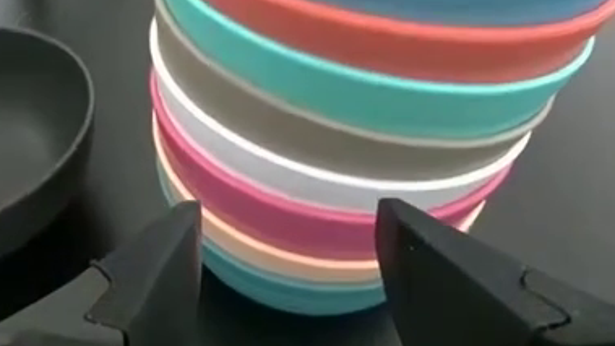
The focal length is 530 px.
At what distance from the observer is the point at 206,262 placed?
229mm

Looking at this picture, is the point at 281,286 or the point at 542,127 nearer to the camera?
the point at 281,286

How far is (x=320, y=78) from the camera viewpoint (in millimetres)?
138

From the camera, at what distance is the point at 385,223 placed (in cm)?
10.3

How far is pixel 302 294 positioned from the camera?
0.219 m

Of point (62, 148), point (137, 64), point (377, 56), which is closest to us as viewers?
point (377, 56)

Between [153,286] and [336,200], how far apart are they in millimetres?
110

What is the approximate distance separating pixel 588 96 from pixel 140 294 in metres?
0.426

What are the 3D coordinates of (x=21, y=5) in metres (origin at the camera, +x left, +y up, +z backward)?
(0.251, 0.146, -0.419)

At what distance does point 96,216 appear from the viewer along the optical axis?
29.2 centimetres

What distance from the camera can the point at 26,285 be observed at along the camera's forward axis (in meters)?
0.260

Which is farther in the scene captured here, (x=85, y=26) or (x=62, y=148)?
(x=85, y=26)

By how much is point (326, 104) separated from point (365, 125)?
13 mm

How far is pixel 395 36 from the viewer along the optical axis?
125mm

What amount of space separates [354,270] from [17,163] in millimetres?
214

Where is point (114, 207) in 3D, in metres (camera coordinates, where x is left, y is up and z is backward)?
(0.114, -0.020, -0.297)

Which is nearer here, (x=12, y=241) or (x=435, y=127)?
(x=435, y=127)

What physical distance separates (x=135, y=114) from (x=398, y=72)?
257mm

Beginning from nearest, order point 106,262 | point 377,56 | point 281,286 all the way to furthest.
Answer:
point 106,262 → point 377,56 → point 281,286

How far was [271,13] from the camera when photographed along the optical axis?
0.129m

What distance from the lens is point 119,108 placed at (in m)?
0.351

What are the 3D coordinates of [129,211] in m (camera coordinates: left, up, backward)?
(0.105, -0.023, -0.297)

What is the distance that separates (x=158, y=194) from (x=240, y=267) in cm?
11.7
